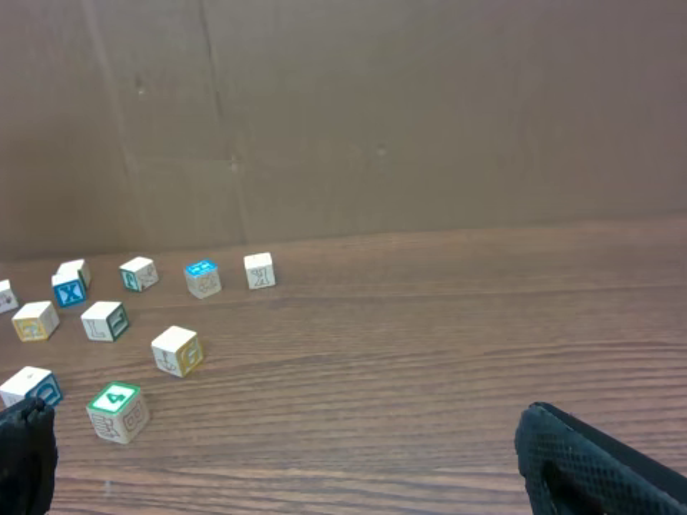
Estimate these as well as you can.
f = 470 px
1. Lateral offset direction of the white teal-sided wooden cube seen at x=118, y=408 relative to the TCP: left or right?
left
2. how far till the fingertips are even with the white teal-sided wooden cube seen at x=118, y=408
about 18.6 centimetres
